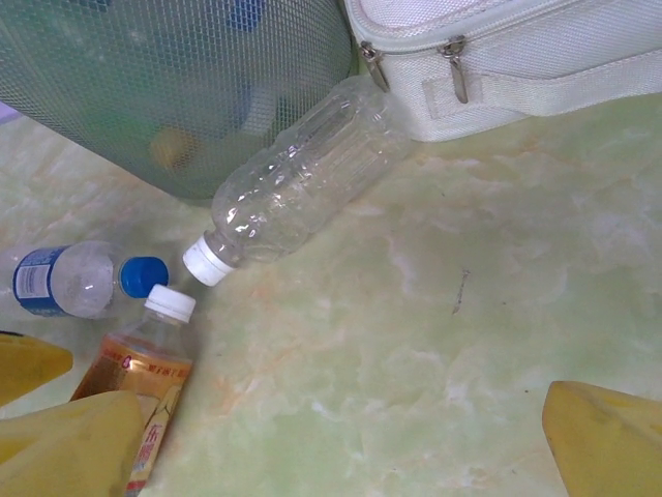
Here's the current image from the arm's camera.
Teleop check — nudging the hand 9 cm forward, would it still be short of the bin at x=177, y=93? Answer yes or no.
Yes
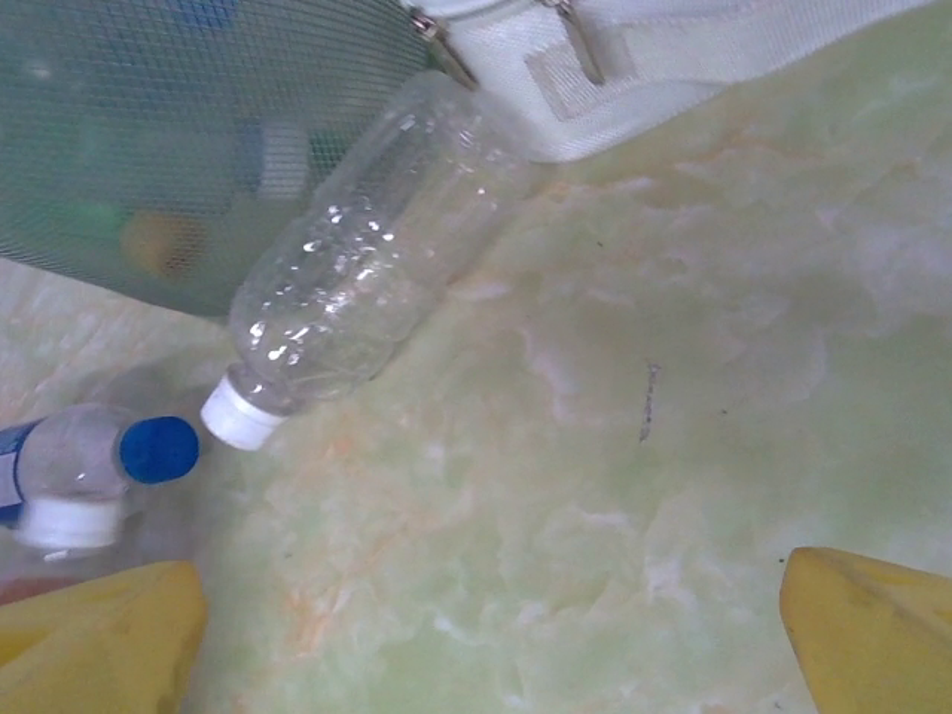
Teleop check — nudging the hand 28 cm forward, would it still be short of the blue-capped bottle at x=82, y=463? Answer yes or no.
No
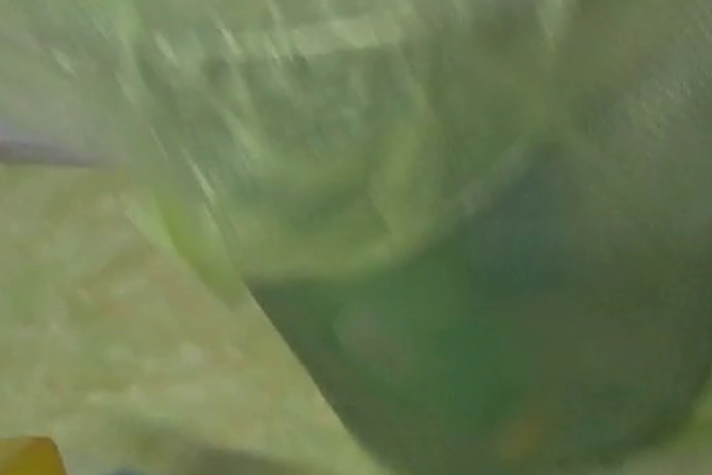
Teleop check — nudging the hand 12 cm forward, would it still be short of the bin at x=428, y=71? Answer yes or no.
No
